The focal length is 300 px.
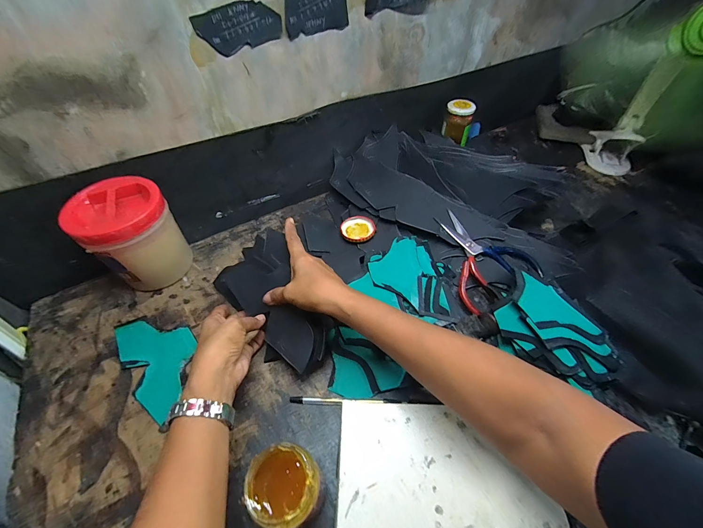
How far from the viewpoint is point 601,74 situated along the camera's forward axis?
31.80 inches

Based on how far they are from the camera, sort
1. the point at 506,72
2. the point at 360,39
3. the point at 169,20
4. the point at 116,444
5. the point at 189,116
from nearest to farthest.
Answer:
the point at 116,444
the point at 169,20
the point at 189,116
the point at 360,39
the point at 506,72

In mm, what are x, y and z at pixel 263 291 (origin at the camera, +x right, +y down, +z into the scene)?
(-120, 37, 407)

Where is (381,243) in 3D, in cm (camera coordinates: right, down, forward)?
(5.2, -3.6, 51.5)

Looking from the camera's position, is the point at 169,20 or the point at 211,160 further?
the point at 211,160

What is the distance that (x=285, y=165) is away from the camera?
59.7 cm

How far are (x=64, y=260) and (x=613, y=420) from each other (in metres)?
0.770

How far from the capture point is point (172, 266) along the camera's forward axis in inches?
19.11

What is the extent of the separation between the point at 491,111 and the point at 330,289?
0.705 m

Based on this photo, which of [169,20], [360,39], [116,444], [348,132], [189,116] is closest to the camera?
[116,444]

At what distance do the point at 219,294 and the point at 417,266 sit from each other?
0.320 meters

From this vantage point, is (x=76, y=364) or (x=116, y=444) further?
(x=76, y=364)

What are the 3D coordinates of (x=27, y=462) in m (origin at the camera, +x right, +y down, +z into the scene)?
(-0.370, 0.227, 0.341)

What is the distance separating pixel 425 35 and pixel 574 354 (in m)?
0.597

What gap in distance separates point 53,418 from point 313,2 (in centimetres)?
66.5

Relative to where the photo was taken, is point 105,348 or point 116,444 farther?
point 105,348

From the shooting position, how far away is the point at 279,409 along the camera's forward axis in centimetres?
37.4

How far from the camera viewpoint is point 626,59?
2.338ft

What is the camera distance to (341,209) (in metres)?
0.600

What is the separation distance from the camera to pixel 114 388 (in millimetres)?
393

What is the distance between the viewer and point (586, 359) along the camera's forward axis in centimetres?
37.3

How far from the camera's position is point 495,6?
59.1cm

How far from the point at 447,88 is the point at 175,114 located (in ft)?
1.802
